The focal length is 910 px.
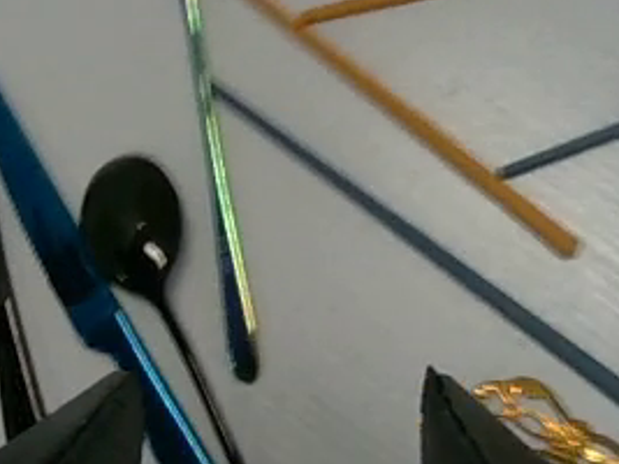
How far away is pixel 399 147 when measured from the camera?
31.6 centimetres

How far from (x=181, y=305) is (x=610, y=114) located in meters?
0.161

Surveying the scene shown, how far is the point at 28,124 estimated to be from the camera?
34.9 cm

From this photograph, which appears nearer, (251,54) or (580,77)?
(580,77)

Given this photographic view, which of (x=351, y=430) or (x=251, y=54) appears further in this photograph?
(x=251, y=54)

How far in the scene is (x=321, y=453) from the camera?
0.307 meters

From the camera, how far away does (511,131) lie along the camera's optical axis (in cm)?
30.9

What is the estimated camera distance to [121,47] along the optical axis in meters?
0.345

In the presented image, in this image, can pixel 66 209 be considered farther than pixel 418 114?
Yes

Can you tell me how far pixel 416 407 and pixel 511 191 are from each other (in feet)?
0.258

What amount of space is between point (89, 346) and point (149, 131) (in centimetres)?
8.2

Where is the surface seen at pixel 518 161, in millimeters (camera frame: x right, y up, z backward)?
(70, 23, -305)

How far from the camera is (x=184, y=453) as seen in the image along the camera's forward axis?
0.315 m

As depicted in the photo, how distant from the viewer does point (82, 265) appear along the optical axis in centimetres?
33.3

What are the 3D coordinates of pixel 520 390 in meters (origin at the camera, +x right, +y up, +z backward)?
(0.069, -0.052, -0.295)

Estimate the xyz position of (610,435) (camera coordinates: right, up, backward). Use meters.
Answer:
(0.097, -0.065, -0.287)

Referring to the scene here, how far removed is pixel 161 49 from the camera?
1.120 feet

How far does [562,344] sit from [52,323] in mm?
182

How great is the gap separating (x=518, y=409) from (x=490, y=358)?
19mm

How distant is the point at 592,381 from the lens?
29.1cm

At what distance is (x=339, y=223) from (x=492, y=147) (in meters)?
0.058
